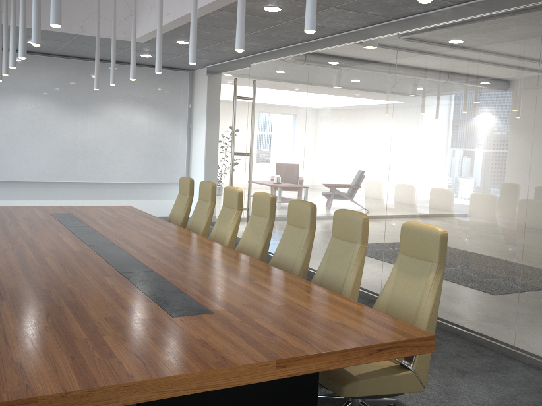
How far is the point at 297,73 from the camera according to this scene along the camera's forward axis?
908cm

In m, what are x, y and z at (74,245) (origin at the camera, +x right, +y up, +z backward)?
(-1.85, -0.40, -5.52)

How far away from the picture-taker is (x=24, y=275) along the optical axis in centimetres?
427

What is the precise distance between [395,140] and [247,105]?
13.7 ft

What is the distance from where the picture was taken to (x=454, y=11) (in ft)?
20.4

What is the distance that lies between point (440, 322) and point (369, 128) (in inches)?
102

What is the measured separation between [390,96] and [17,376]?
18.7ft

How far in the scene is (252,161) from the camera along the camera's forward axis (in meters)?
10.4

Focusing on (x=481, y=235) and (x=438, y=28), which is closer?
(x=481, y=235)

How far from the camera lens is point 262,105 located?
33.2ft

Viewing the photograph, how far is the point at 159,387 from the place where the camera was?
2.56 m

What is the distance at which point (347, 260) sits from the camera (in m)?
4.91

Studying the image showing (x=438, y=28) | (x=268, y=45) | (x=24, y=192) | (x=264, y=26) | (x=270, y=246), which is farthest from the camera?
(x=24, y=192)

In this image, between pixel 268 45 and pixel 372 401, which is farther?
pixel 268 45

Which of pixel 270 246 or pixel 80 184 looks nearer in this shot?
pixel 270 246

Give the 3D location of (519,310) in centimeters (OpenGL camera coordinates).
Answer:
(236, -102, -556)

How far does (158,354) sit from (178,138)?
10453mm

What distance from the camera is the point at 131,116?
12.4 metres

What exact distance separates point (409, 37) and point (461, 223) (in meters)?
2.31

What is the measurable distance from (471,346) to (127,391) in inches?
172

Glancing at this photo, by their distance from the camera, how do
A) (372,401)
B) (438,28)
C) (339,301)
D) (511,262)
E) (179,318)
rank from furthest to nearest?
(438,28)
(511,262)
(372,401)
(339,301)
(179,318)

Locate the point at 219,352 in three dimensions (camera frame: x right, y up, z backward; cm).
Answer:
(-25, -74, -289)

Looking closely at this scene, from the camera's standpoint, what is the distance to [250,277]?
15.0 feet
